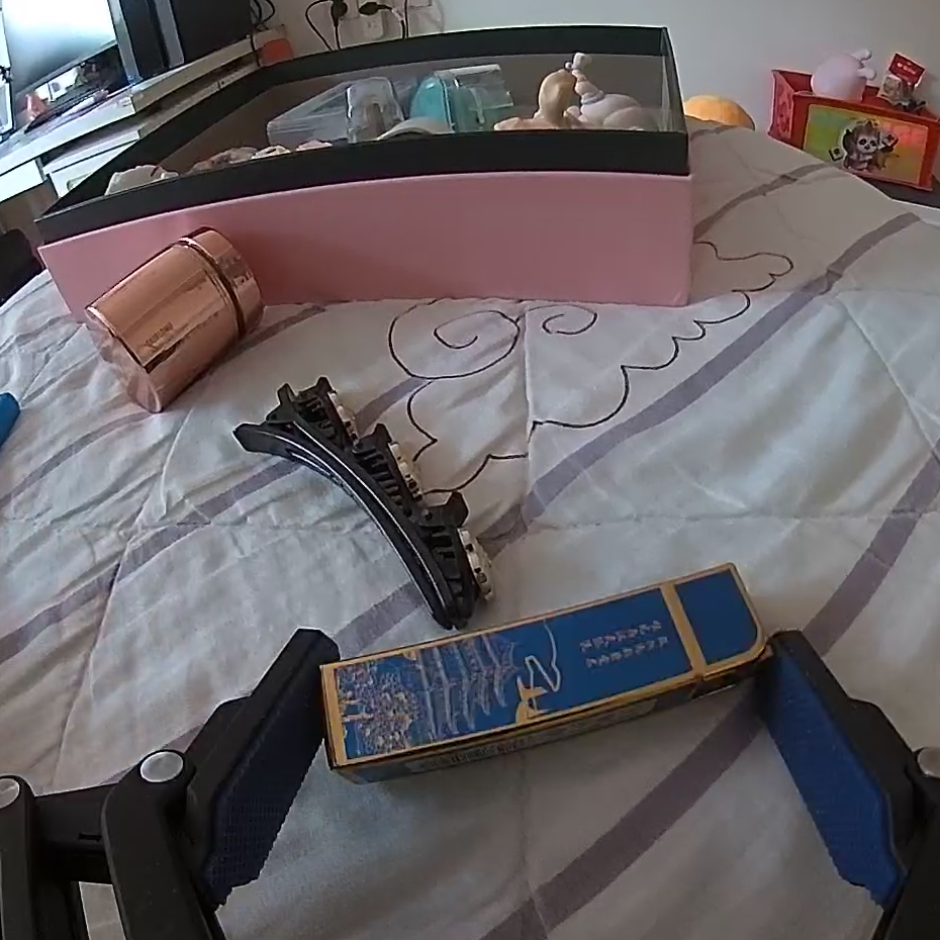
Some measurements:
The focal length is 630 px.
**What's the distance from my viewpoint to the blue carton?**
approximately 95 millimeters

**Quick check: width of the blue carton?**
approximately 20 millimeters

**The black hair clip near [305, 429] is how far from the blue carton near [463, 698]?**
approximately 91 millimeters

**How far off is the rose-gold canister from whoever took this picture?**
approximately 173 millimeters

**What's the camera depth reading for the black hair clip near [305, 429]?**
approximately 155 millimeters

